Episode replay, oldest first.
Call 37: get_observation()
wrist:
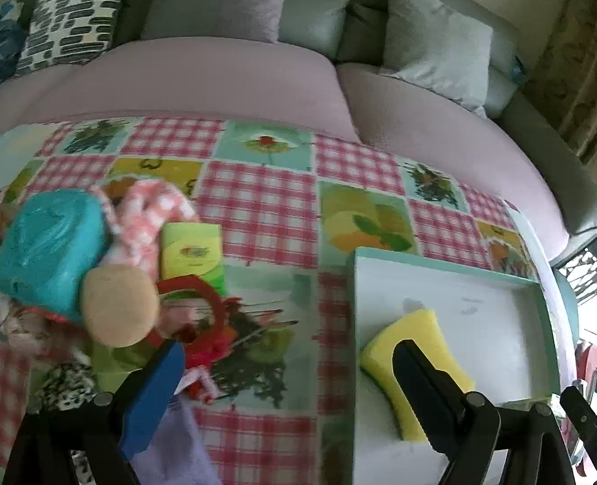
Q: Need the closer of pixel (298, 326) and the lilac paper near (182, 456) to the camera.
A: lilac paper near (182, 456)
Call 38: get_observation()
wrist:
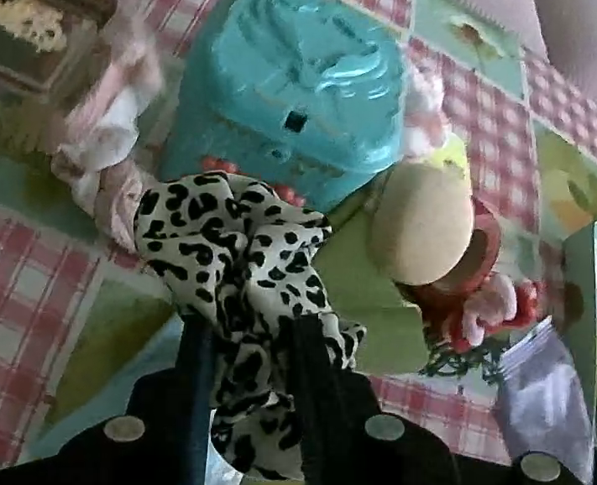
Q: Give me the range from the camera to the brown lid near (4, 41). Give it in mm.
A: 156
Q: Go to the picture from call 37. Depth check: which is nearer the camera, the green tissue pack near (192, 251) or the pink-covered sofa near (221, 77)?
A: green tissue pack
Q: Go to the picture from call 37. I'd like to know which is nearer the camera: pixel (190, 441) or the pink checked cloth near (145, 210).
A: pixel (190, 441)
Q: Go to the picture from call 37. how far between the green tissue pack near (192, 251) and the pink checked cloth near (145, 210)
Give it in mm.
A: 47
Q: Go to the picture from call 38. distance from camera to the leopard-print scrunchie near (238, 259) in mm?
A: 131
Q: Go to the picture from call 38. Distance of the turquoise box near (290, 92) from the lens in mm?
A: 165
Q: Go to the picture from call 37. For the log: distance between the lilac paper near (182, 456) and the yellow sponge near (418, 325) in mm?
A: 196
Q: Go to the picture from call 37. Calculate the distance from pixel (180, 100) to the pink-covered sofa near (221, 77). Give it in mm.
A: 114
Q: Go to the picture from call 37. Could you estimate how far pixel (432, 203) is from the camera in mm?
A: 341
